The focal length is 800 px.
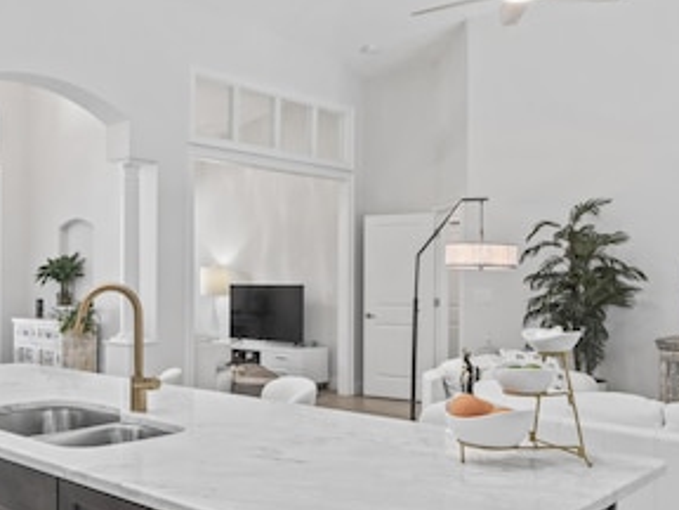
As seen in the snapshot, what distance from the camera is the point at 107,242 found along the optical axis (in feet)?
26.6

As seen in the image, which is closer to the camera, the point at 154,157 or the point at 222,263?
the point at 154,157

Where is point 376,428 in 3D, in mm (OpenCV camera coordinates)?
(90, 467, 2187)

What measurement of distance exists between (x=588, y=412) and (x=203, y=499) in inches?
92.6

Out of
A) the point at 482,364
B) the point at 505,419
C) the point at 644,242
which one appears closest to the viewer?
the point at 505,419

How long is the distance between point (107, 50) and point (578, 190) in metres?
4.10

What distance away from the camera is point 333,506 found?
1458mm

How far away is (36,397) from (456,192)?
5.95m

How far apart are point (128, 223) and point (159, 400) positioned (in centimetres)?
400

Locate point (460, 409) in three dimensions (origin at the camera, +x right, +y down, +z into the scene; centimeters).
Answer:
(25, 33, 179)

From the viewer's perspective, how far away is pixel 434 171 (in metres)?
8.51

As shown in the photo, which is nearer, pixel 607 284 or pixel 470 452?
pixel 470 452

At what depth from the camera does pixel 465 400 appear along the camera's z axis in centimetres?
181

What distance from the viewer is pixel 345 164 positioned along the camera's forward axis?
8587mm

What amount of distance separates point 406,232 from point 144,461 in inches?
270

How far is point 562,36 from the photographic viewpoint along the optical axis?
729 cm

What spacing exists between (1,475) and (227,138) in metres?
5.55

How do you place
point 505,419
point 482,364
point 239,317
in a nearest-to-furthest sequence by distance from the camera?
point 505,419 < point 482,364 < point 239,317

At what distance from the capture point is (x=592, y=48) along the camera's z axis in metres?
7.16

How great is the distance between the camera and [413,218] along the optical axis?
27.7 feet

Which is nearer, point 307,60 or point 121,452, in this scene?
point 121,452

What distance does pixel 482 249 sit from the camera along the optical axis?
640 cm

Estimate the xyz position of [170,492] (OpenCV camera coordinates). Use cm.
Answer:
(-33, 46, 150)
